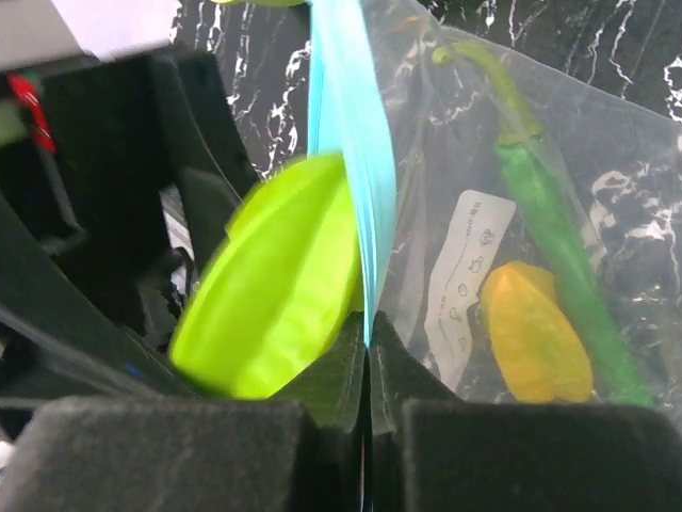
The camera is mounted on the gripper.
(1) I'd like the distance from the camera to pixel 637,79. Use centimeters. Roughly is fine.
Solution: 27 cm
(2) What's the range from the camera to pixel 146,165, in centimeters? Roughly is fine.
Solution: 17 cm
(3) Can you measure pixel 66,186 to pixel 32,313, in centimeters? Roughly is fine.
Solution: 5 cm
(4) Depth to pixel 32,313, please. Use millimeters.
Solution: 114 mm
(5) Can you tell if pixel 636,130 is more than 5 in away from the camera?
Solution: yes
